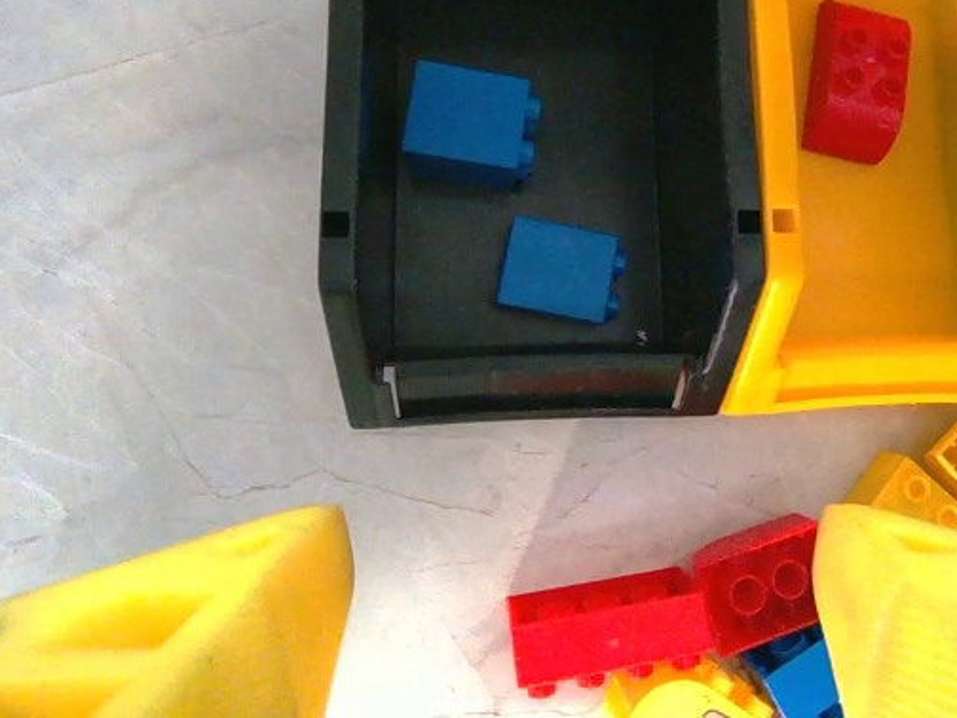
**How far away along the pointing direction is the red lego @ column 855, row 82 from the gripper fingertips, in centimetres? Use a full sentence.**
The approach-axis offset between the TCP and the red lego @ column 855, row 82 is 21.4 centimetres.

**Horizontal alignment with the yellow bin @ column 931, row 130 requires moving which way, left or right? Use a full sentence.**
The yellow bin @ column 931, row 130 is positioned to the gripper's right.

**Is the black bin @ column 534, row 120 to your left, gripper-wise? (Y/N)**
Y

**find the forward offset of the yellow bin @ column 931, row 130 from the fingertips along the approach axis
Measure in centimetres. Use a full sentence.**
The approach depth from the fingertips to the yellow bin @ column 931, row 130 is about 23.0 centimetres.

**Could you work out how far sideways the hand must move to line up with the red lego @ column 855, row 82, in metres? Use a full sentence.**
Measured sideways from the fingers, the position of the red lego @ column 855, row 82 is 0.105 metres right.

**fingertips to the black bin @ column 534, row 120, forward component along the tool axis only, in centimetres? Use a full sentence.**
The remaining forward travel before the fingers are even with the black bin @ column 534, row 120 is 18.5 centimetres.

